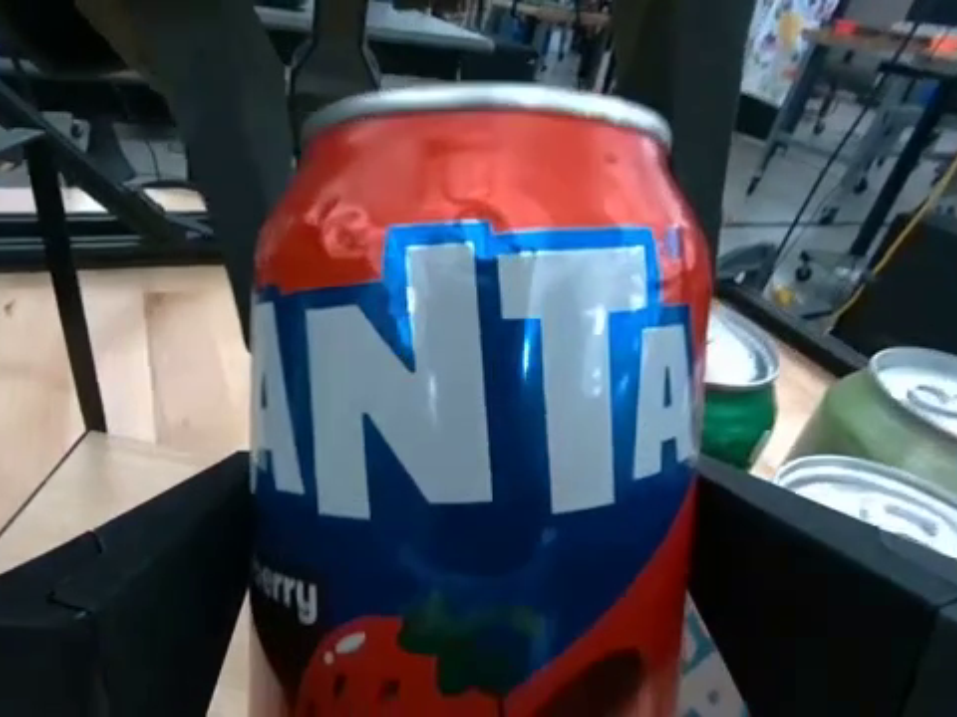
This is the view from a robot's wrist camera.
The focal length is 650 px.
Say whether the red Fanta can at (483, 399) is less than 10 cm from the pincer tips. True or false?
true
